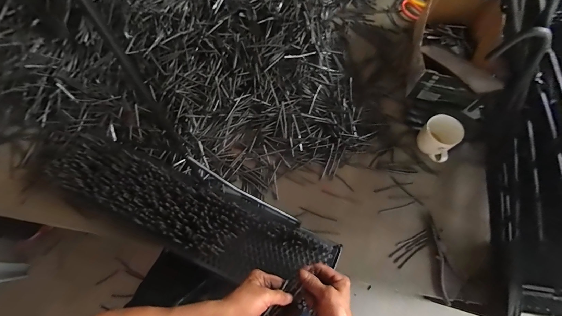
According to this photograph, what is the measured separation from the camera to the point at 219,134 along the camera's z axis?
0.667 meters

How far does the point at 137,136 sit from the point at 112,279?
2.412ft

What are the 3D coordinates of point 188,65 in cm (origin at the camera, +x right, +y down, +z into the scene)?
(-24.6, -24.6, 70.2)

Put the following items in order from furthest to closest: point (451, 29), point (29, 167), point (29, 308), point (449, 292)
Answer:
1. point (29, 308)
2. point (451, 29)
3. point (29, 167)
4. point (449, 292)

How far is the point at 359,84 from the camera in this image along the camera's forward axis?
75.7cm

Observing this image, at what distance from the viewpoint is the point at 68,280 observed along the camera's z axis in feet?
3.317

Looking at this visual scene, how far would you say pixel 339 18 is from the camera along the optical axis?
83.6cm

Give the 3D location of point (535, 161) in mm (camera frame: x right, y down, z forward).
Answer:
(482, 6, 500)

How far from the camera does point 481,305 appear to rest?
56.9 cm

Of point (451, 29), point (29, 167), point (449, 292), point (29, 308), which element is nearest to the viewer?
point (449, 292)

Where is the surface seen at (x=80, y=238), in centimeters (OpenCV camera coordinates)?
(-81.1, 32.7, 105.5)

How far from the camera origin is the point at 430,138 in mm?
621

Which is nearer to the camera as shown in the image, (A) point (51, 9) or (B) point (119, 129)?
(B) point (119, 129)

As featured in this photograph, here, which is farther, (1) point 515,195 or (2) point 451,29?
(2) point 451,29

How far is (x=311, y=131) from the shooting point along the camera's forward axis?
2.211 ft

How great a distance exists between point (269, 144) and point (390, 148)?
0.309 m

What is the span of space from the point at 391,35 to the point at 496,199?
1.843 feet

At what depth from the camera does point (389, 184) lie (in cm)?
64.3

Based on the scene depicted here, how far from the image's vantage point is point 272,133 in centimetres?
67.5

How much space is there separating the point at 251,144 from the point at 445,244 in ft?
1.673

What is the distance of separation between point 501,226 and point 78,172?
3.296ft

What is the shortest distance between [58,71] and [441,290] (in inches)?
42.53

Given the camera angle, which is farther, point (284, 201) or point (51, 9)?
point (51, 9)
